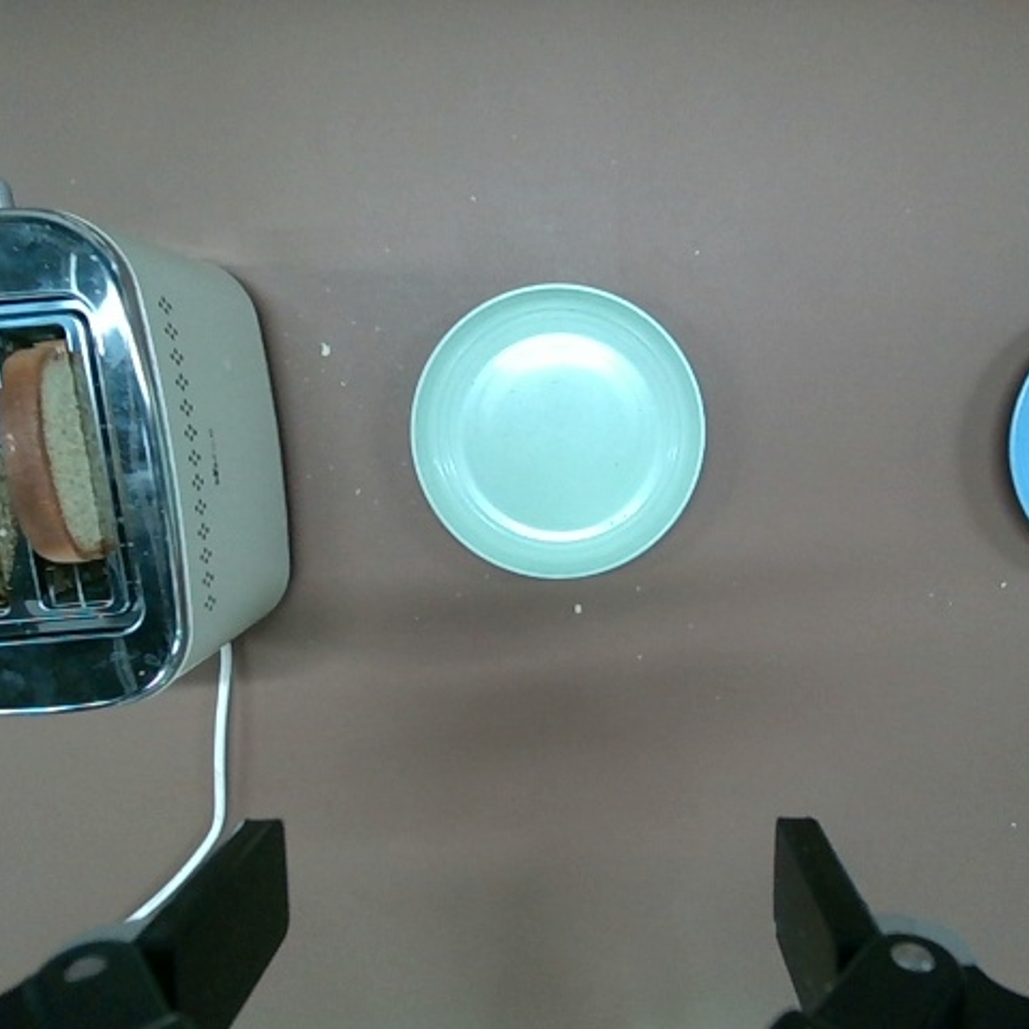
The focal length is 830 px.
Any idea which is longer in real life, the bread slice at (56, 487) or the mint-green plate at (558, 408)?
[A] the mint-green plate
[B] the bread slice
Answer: A
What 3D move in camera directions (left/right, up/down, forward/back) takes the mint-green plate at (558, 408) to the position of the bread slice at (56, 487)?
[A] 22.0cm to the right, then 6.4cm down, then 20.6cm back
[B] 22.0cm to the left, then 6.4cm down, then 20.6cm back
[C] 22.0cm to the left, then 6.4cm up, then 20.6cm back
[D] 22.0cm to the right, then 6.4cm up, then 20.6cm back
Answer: B
